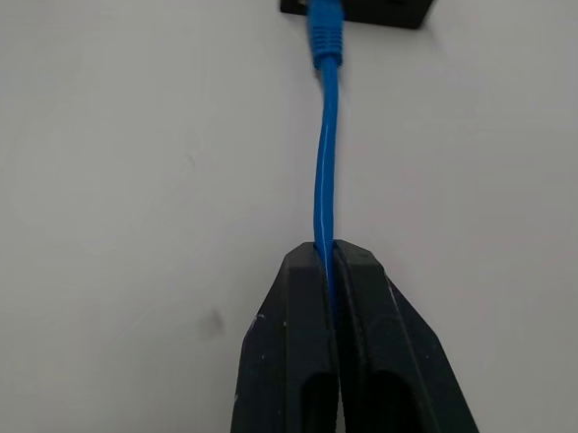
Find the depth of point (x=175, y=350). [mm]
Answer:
93
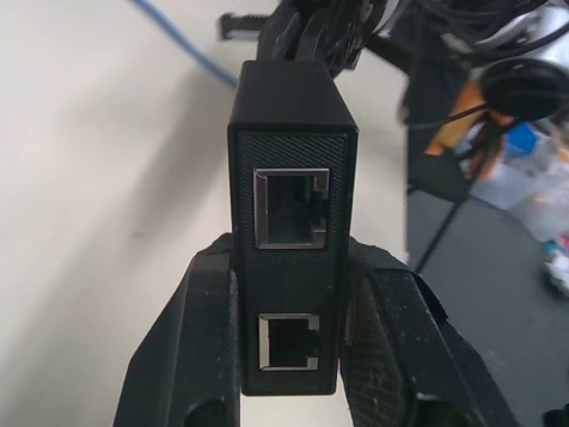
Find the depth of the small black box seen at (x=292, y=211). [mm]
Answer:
78
